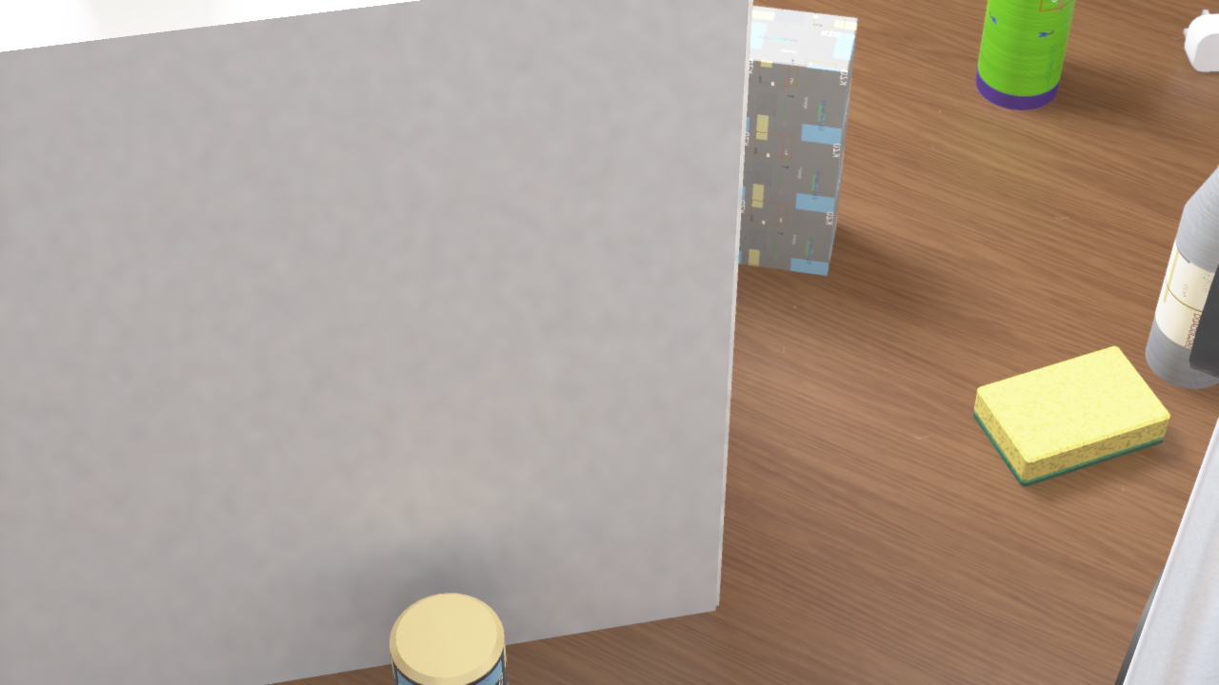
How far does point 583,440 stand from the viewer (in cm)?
118.0

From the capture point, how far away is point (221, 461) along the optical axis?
1132 millimetres

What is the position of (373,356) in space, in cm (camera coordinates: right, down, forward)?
(-12.7, 0.7, 109.6)

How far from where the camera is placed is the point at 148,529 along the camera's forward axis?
1161 mm

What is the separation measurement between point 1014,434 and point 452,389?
45.2cm

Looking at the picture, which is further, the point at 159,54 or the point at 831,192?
the point at 831,192

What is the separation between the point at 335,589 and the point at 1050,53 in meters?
0.759

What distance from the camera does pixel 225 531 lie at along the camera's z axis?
1176 millimetres

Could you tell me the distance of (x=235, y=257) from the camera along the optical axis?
102.5 centimetres

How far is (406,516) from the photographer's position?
119.8 cm

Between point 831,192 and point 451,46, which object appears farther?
point 831,192

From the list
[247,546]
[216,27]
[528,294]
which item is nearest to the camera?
[216,27]

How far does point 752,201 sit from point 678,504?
33.6cm

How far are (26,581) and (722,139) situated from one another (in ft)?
1.583

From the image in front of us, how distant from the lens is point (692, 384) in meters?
1.163

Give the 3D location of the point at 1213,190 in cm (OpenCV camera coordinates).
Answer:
(40.1, -10.1, 135.3)

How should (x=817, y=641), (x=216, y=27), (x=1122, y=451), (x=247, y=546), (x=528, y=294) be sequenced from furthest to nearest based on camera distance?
(x=1122, y=451)
(x=817, y=641)
(x=247, y=546)
(x=528, y=294)
(x=216, y=27)

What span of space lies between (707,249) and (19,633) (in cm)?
47.4

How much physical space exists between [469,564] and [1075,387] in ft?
1.510

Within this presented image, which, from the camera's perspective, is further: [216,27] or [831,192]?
[831,192]

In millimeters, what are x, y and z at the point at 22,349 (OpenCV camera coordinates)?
(-300, 4, 1042)

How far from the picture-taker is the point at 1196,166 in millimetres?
1623

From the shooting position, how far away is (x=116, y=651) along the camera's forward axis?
48.67 inches
